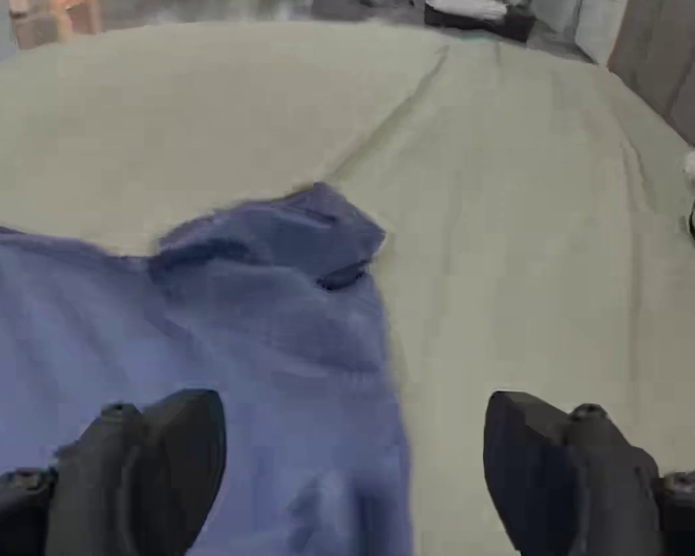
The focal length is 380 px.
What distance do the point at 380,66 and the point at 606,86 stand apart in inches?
20.96

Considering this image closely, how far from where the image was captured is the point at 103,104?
46.3 centimetres

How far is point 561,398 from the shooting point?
22.7 cm

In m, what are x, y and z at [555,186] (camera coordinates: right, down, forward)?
(0.234, -0.097, 0.373)

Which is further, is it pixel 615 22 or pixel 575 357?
pixel 615 22

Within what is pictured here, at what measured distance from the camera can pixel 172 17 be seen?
2476mm

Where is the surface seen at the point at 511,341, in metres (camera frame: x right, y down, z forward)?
(0.118, 0.048, 0.255)

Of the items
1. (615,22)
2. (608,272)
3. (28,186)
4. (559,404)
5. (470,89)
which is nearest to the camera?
(559,404)

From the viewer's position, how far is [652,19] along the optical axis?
1.697 ft

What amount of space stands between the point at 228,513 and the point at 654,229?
1.573 feet

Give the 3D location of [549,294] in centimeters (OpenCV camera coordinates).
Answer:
(16.5, 1.7, 28.1)

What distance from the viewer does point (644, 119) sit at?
53.5cm

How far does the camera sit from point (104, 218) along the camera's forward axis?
31.1 centimetres

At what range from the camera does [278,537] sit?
0.540ft

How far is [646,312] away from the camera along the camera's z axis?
0.884ft

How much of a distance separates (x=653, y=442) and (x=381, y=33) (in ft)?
2.80

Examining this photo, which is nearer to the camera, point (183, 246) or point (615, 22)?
point (183, 246)

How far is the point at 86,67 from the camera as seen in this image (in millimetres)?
580

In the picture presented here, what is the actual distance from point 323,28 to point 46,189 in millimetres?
671

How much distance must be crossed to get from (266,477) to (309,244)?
15.6 centimetres

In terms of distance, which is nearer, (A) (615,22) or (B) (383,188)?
(B) (383,188)

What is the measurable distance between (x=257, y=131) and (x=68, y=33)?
13.079ft

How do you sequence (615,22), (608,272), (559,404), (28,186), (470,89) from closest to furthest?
(559,404) → (608,272) → (28,186) → (470,89) → (615,22)
